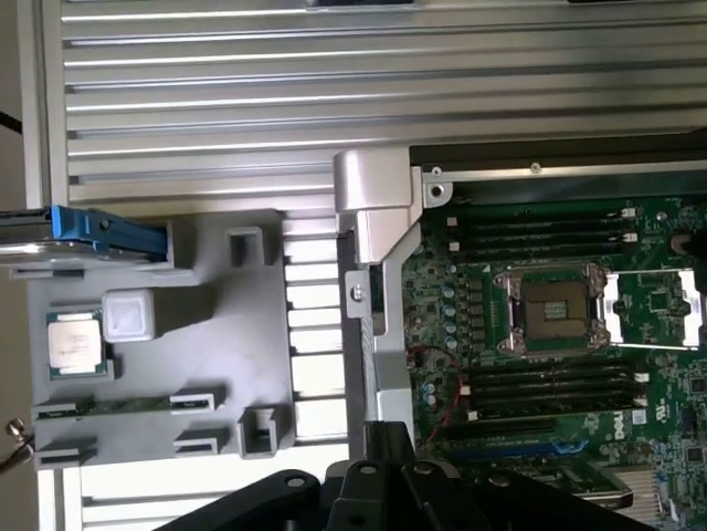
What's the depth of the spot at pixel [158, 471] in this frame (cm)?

37.3 cm.

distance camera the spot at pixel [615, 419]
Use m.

0.370 m.

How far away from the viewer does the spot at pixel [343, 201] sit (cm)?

21.6 cm.

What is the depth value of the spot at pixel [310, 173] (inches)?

15.1 in.

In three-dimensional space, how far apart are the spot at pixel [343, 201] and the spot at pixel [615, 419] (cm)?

32.2 cm.

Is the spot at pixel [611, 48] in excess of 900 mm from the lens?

No.

